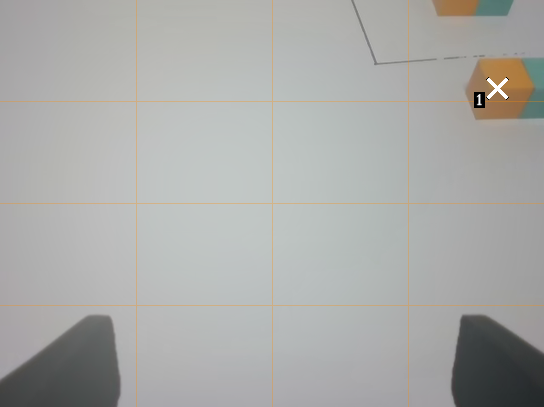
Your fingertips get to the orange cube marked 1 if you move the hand twenty centimetres to the right, two centimetres up and twenty-nine centimetres forward.
